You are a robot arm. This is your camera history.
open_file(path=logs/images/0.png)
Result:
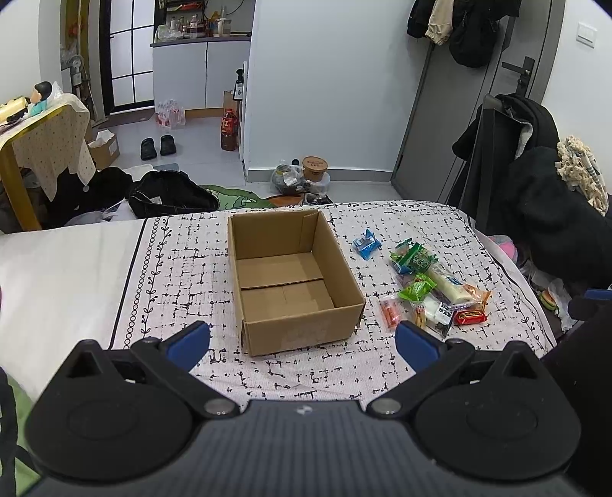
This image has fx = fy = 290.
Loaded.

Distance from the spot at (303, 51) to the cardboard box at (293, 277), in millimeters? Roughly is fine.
1215
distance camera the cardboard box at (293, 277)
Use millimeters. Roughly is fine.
486
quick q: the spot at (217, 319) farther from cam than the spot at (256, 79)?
No.
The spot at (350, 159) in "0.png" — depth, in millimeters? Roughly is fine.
1628
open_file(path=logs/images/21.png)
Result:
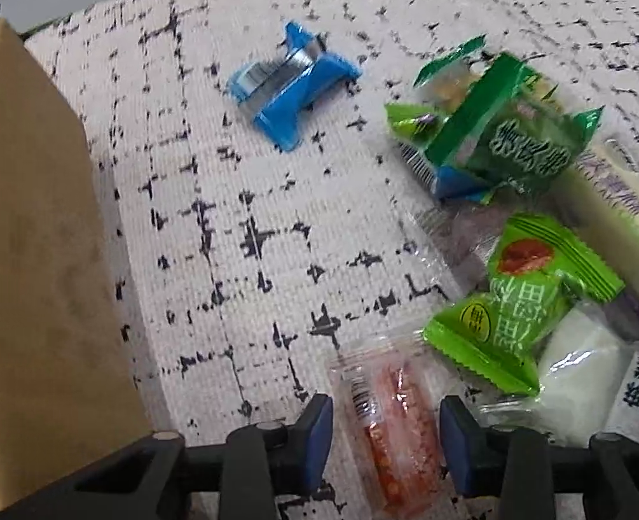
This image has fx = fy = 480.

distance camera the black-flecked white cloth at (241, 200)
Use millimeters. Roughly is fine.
201
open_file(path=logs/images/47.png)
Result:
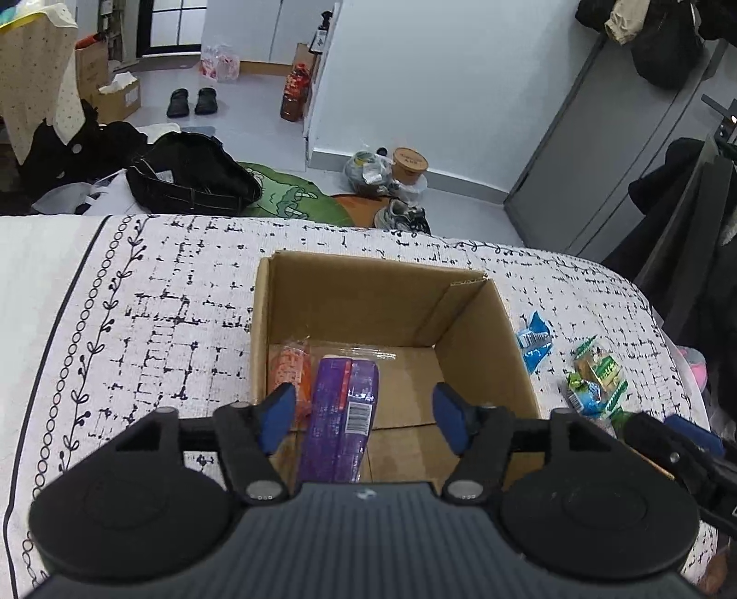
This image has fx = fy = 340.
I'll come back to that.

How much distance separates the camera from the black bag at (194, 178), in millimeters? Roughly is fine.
776
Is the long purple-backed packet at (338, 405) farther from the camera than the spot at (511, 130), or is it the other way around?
spot at (511, 130)
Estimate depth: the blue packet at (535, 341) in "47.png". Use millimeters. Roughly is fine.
305
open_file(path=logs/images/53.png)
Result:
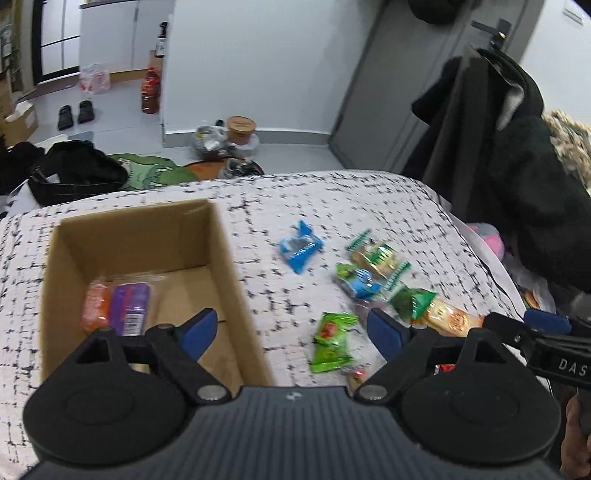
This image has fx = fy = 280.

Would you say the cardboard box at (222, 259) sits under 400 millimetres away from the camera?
Yes.
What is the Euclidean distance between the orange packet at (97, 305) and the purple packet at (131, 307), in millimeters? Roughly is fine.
41
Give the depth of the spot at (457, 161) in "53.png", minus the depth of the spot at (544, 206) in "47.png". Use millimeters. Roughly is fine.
-817
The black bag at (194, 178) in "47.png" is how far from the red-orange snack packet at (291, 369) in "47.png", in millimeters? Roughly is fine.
779
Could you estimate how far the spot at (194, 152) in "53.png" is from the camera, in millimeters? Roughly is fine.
1195
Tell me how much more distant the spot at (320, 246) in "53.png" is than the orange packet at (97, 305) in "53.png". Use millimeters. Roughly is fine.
138
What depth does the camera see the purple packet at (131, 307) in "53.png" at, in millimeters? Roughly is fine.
214
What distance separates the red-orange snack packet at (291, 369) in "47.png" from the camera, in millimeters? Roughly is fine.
230
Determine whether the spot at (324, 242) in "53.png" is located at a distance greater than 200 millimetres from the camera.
Yes.
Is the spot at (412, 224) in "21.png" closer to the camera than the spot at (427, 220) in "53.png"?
Yes.
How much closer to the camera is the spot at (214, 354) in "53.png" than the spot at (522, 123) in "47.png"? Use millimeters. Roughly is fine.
923
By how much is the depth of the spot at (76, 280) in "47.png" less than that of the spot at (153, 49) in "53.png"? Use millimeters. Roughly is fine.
1316
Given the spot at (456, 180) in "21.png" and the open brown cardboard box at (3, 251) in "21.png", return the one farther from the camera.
spot at (456, 180) in "21.png"
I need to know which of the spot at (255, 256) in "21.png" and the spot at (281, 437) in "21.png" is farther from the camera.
spot at (255, 256) in "21.png"
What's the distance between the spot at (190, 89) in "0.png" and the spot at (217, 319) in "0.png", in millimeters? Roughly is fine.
2430
